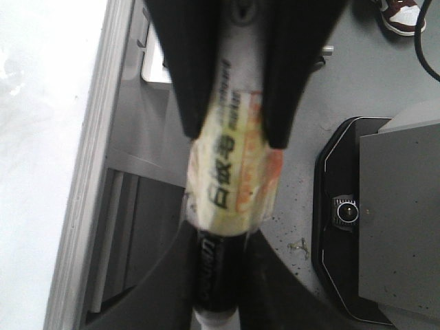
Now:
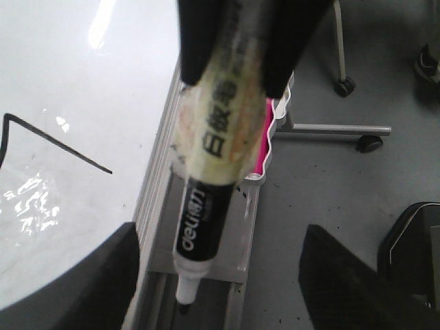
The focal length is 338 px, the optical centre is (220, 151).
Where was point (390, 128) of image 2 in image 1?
[332, 48]
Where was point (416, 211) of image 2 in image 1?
[349, 125]
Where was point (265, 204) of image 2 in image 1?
hidden
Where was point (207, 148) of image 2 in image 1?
moved
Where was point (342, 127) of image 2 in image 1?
hidden
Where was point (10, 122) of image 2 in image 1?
out of view
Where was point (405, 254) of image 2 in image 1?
[337, 161]
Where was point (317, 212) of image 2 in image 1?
hidden
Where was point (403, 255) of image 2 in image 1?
[336, 163]
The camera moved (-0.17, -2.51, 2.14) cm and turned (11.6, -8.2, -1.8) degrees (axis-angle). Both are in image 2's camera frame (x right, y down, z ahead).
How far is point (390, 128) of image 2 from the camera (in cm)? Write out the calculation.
Same point in image 1: (332, 48)
Lens distortion: small
Corrected for the turn = (332, 48) rotated by (-11.6, 8.2, 1.8) degrees = (385, 120)
Parallax in y = 120 - 128 = -8 px, too small to triangulate
Depth by eye ≈ 95.1 cm
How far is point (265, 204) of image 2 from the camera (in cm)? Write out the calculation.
Same point in image 1: hidden, so can't triangulate
Depth by eye ≈ 107.2 cm
